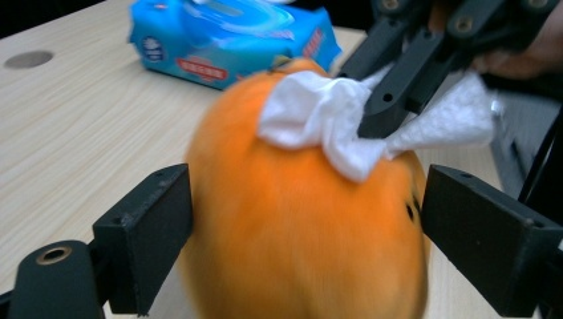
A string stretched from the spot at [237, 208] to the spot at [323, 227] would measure 3 centimeters.
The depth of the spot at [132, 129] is 26 centimeters.
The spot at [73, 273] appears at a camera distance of 5 centimeters.
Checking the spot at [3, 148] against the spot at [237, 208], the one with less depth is the spot at [237, 208].
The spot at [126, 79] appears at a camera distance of 32 centimeters.
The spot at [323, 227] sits 9 centimeters from the camera.
